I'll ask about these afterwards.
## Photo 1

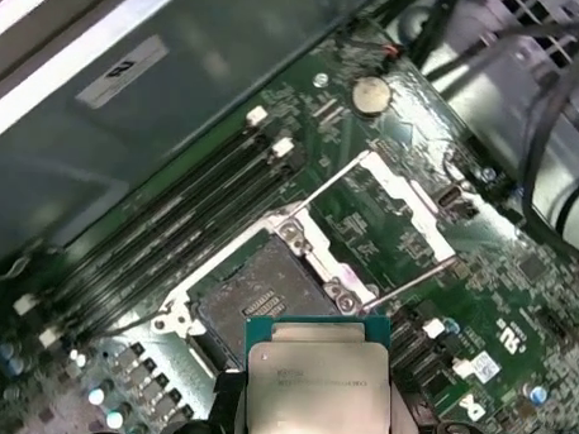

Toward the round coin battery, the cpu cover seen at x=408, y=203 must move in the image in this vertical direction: up.
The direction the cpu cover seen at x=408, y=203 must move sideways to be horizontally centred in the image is left.
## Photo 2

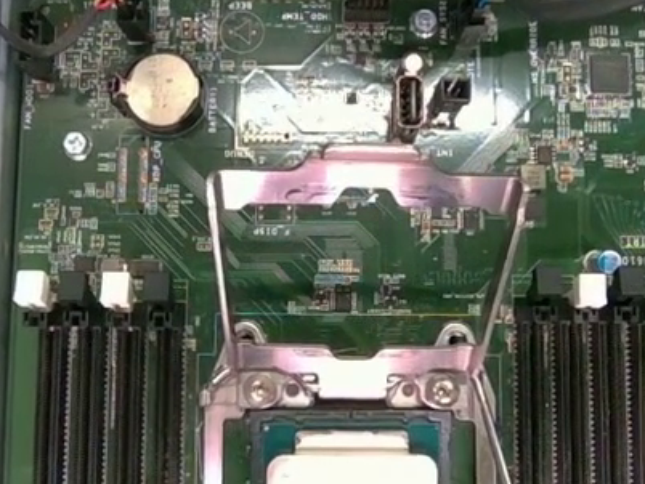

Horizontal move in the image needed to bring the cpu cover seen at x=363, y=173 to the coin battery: left.
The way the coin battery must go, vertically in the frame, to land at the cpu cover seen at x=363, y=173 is down.
